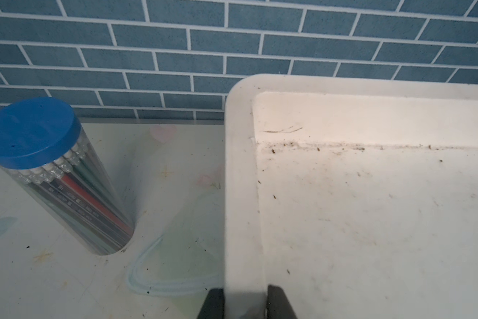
<question>What would a ruler say the blue-lidded pencil canister at pixel 33,139 is, lengthwise? Use a full sentence.</question>
<answer>The overall length of the blue-lidded pencil canister at pixel 33,139 works out to 20.2 cm.</answer>
